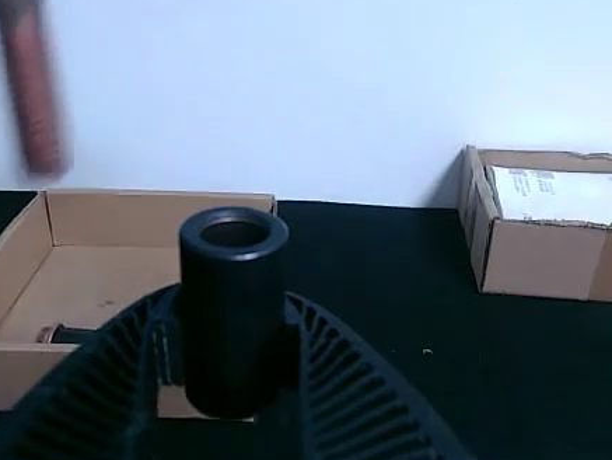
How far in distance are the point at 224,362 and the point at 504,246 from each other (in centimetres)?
27.6

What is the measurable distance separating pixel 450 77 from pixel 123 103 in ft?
0.724

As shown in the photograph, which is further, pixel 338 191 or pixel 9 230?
pixel 338 191

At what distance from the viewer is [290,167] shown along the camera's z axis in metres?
0.454

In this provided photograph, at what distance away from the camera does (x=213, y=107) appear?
16.99 inches

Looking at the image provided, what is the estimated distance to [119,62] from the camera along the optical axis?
417 mm

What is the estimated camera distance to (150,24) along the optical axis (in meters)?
0.404

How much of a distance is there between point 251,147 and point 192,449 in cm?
22.5

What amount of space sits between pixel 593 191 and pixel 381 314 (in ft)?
0.502

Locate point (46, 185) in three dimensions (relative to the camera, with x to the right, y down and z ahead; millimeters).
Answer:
(-196, -33, 467)

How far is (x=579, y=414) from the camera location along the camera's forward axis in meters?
0.311

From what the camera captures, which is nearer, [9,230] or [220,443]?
[220,443]

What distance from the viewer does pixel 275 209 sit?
1.280ft

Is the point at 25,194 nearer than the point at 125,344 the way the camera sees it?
No

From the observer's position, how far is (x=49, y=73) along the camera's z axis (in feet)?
1.381

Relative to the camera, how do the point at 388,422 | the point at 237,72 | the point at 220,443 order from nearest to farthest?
the point at 388,422
the point at 220,443
the point at 237,72

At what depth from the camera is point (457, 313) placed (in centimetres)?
37.0

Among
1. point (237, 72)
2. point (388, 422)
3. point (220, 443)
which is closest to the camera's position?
point (388, 422)

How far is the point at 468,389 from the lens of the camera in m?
0.322

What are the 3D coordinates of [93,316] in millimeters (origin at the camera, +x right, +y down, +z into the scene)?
(-119, 49, 351)

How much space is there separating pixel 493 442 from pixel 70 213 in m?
0.269

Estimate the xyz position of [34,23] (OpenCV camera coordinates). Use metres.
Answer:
(-0.179, -0.136, 0.400)

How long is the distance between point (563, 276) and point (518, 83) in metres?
0.130
